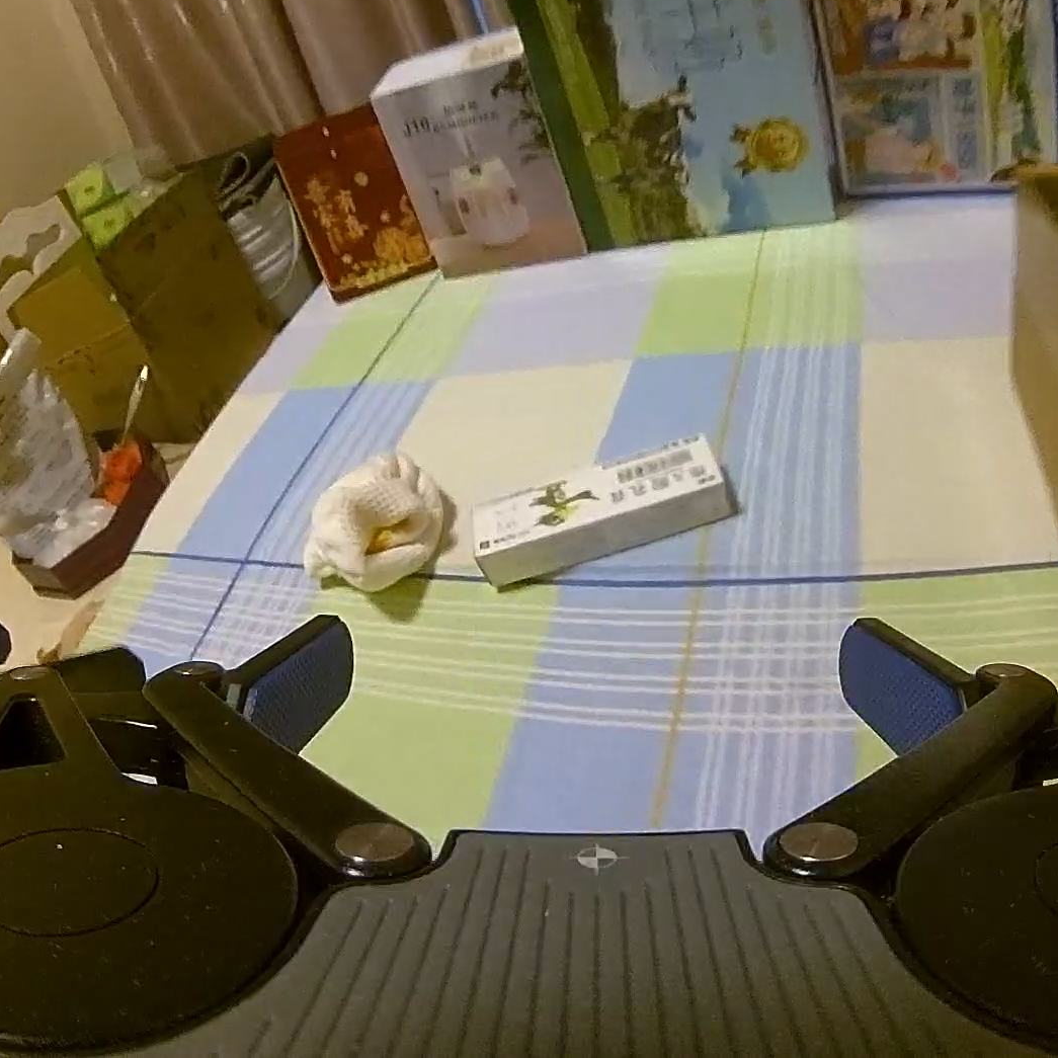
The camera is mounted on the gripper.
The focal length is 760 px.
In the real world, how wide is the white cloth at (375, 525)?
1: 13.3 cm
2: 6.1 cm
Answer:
2: 6.1 cm
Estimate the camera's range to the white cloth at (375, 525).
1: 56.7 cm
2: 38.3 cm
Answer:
2: 38.3 cm
